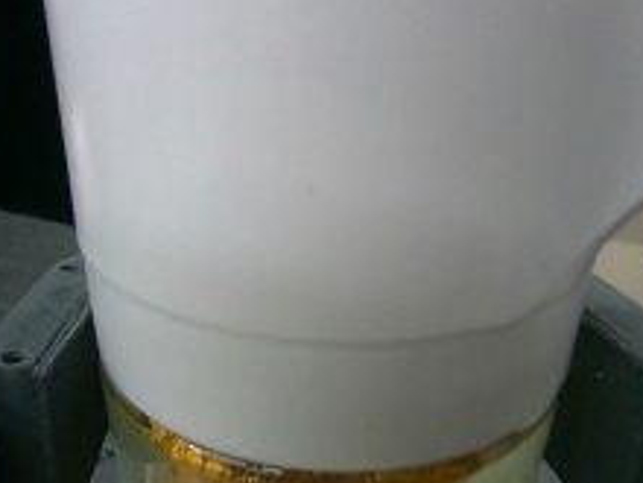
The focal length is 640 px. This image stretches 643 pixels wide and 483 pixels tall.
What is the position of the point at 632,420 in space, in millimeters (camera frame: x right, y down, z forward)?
(35, 20, 75)

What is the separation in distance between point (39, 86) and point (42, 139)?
109 mm

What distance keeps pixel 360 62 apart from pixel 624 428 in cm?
5.7

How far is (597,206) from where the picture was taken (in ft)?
0.179

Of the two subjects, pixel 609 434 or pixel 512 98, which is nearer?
pixel 512 98

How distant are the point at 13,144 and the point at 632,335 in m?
1.419

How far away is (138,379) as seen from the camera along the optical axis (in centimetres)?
6.4

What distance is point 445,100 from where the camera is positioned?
4.5 centimetres

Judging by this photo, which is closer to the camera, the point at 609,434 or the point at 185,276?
the point at 185,276

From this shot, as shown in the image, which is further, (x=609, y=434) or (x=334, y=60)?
(x=609, y=434)

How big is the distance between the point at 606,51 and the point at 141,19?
33 millimetres

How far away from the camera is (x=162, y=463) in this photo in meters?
0.066

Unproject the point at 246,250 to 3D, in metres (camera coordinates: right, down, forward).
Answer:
(-0.006, 0.001, 0.050)

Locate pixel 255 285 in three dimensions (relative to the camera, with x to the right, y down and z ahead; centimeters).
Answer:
(-0.5, 0.4, 5.2)

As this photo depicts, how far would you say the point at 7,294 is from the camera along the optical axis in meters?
0.260

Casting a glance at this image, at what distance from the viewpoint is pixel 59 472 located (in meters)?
0.070

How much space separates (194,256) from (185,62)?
16mm

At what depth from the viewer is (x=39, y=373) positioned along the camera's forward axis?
0.215ft

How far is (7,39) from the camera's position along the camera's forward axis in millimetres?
1220

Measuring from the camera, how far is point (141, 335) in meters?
0.060
